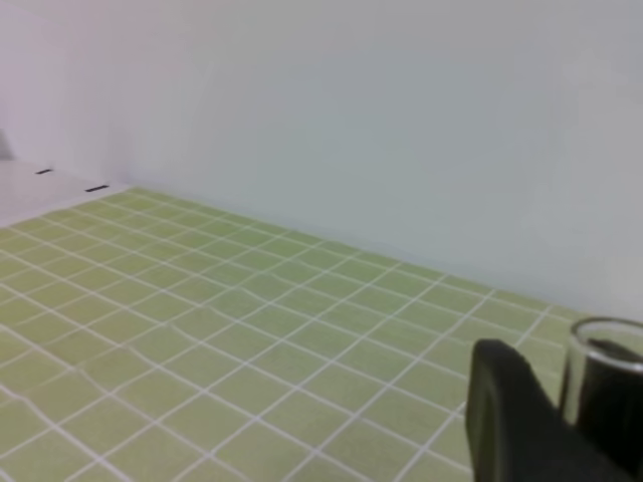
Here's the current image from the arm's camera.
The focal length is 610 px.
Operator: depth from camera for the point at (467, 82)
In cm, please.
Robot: 50.2 cm
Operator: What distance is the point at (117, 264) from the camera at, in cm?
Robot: 59.3 cm
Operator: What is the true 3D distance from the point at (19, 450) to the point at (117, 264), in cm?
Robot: 26.2 cm
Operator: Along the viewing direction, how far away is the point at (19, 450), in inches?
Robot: 13.9 in
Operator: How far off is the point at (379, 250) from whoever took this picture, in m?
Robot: 0.617 m
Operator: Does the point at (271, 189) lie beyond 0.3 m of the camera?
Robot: yes
